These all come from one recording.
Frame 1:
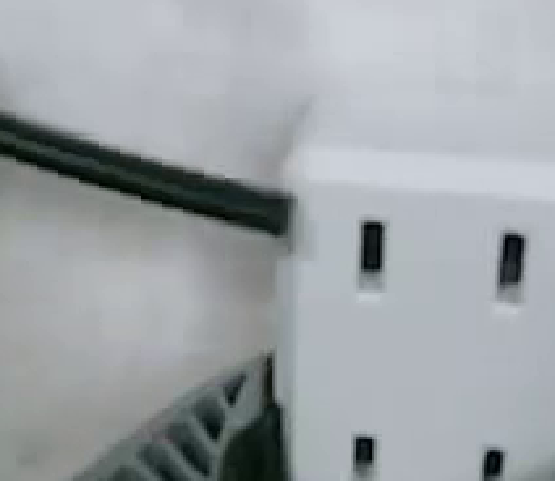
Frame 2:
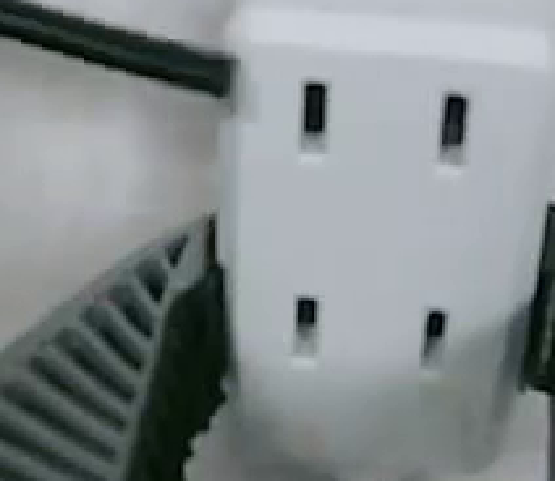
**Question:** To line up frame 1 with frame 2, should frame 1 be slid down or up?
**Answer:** up

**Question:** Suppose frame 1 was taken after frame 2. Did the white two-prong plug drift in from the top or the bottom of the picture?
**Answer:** the top

